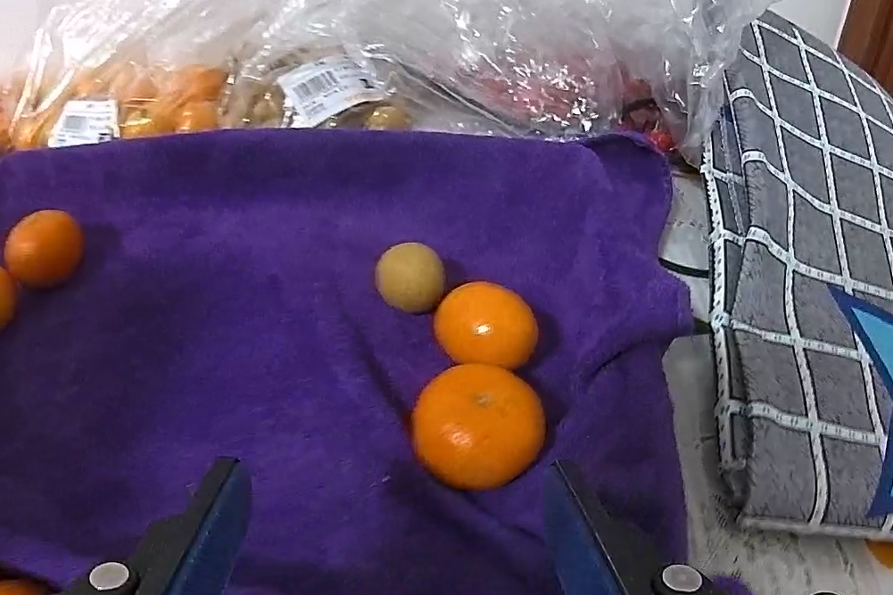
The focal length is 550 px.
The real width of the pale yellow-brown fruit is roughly 2.7 centimeters.
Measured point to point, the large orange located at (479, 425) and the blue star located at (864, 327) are 19.6 centimeters apart.
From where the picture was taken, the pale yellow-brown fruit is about 20.5 centimeters away.
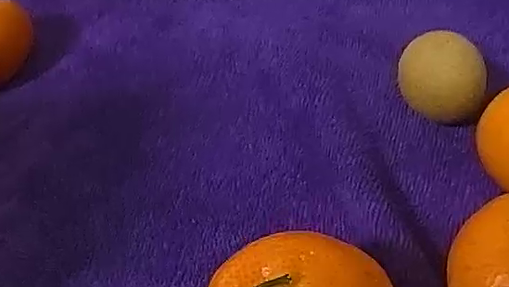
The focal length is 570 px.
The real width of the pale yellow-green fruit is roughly 2.6 centimeters.
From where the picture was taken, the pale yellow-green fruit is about 15.4 centimeters away.
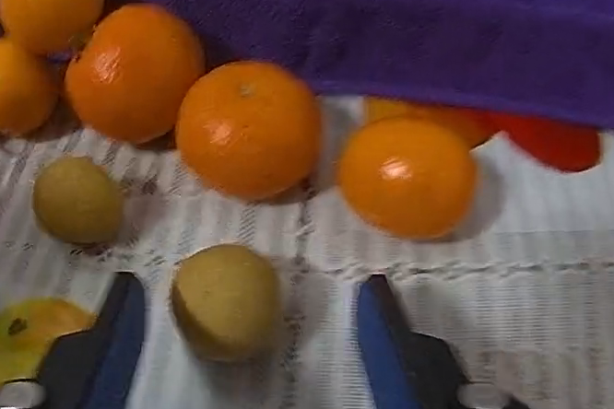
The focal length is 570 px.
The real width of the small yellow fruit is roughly 2.5 centimeters.
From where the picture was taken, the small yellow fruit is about 12.1 centimeters away.
